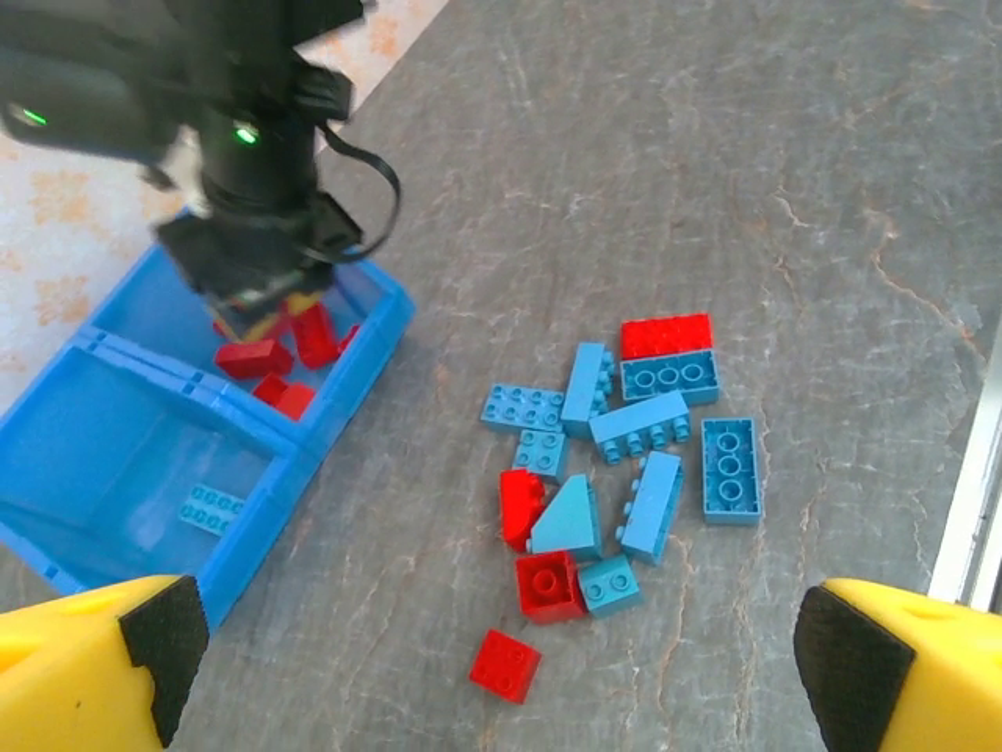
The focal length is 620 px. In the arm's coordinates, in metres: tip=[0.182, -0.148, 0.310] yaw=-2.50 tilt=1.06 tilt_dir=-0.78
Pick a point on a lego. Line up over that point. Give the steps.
Lego: at (655, 422)
Going straight down, the gripper lands at: (659, 732)
Gap right in the picture ≈ 0.026 m
Gap up in the picture ≈ 0.173 m
Picture right, in the arm's axes = (cos(yaw), sin(yaw)) = (cos(-2.50), sin(-2.50)) = (-0.801, -0.598)
Picture up, in the arm's axes = (-sin(yaw), cos(yaw)) = (0.598, -0.801)
Move = gap right · picture right + gap up · picture up = 0.026 · (-0.801, -0.598) + 0.173 · (0.598, -0.801) = (0.083, -0.154) m
Goal = tip + move = (0.182, -0.148) + (0.083, -0.154) = (0.265, -0.302) m
Length of the move = √(0.083² + (-0.154)²) = 0.175 m
Already lined up (within 0.02 m)? 0.175 ≥ 0.02, so no
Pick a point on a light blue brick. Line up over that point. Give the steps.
Light blue brick: at (652, 509)
Going straight down, the gripper lands at: (659, 732)
Gap right in the picture ≈ 0.016 m
Gap up in the picture ≈ 0.114 m
Picture right, in the arm's axes = (cos(yaw), sin(yaw)) = (cos(-2.50), sin(-2.50)) = (-0.801, -0.598)
Picture up, in the arm's axes = (-sin(yaw), cos(yaw)) = (0.598, -0.801)
Move = gap right · picture right + gap up · picture up = 0.016 · (-0.801, -0.598) + 0.114 · (0.598, -0.801) = (0.055, -0.101) m
Goal = tip + move = (0.182, -0.148) + (0.055, -0.101) = (0.237, -0.249) m
Length of the move = √(0.055² + (-0.101)²) = 0.115 m
Already lined up (within 0.02 m)? 0.115 ≥ 0.02, so no
